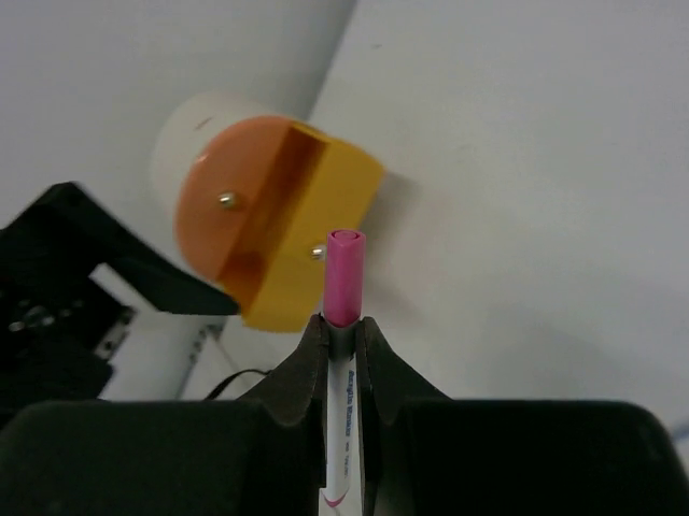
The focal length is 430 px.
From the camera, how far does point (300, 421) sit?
62mm

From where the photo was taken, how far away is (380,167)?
0.460 meters

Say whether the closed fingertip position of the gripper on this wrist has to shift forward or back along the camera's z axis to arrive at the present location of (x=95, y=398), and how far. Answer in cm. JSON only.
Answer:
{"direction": "forward", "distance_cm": 9.8}

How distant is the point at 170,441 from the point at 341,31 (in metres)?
0.922

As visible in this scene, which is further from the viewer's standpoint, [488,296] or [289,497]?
[488,296]

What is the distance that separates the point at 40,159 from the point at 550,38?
718 millimetres

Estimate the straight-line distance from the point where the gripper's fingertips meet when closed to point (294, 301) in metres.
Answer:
0.332

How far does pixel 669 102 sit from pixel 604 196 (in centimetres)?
9.3

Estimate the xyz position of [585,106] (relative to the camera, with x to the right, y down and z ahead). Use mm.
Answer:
(232, -156, 419)

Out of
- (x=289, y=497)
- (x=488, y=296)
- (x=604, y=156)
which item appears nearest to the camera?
(x=289, y=497)

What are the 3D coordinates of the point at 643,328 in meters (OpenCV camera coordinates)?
(0.241, 0.054, 0.347)

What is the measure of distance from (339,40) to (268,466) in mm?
907

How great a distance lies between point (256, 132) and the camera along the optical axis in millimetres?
458

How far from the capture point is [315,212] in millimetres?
436

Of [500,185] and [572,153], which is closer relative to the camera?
[572,153]

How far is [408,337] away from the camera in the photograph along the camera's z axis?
1.691 ft

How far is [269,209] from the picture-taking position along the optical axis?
1.889 ft

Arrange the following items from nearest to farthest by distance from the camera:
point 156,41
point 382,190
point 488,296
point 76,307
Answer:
point 76,307 < point 488,296 < point 382,190 < point 156,41

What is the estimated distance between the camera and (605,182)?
1.284 ft

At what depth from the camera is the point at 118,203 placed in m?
0.722

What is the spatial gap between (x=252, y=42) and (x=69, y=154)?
355mm

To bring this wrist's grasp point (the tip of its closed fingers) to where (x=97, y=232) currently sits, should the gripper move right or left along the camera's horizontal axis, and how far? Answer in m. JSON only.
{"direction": "left", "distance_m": 0.144}

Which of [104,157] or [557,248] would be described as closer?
[557,248]

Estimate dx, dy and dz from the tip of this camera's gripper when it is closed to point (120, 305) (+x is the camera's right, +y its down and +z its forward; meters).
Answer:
(-0.152, 0.007, 0.131)

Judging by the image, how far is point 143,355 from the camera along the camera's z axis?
858 millimetres

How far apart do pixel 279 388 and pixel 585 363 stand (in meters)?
0.369

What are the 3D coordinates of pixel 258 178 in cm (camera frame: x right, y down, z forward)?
(-10.7, -9.6, 48.3)
